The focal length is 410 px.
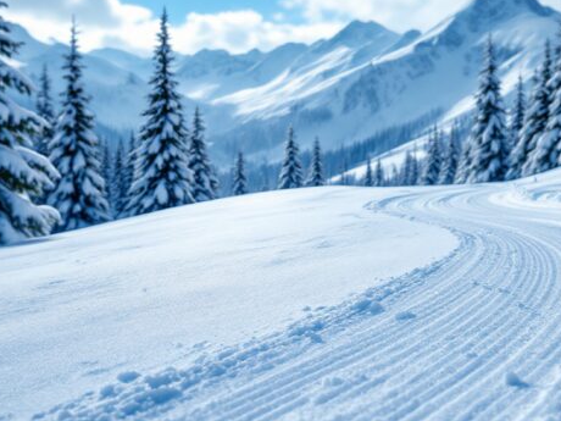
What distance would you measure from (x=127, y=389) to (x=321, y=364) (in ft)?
3.79

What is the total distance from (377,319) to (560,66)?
3138 centimetres

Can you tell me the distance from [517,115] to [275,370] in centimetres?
4376

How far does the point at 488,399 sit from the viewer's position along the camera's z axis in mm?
2249

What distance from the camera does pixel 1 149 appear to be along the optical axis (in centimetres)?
1385

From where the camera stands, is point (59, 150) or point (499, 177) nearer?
point (59, 150)

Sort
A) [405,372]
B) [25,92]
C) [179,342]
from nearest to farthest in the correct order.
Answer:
1. [405,372]
2. [179,342]
3. [25,92]

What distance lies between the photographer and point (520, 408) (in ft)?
7.04

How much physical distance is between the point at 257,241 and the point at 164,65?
23.0 meters

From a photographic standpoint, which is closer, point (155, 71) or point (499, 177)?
point (155, 71)

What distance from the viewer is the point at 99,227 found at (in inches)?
585

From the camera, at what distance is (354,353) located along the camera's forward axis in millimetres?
2852

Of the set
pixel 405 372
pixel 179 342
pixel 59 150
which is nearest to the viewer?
pixel 405 372

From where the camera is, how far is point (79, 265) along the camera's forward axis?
6686 mm

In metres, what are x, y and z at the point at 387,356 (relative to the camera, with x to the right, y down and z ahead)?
(0.73, 0.97, 2.78)

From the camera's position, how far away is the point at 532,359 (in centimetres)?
260

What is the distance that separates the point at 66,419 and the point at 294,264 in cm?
333

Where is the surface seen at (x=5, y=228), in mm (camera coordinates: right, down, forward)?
(-8120, 456, 13660)

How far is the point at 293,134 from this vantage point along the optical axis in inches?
1726

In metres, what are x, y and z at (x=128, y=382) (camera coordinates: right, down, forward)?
(-0.89, 1.02, 2.73)

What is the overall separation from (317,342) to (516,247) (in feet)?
14.7

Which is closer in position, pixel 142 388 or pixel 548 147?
pixel 142 388

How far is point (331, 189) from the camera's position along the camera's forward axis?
64.2 ft
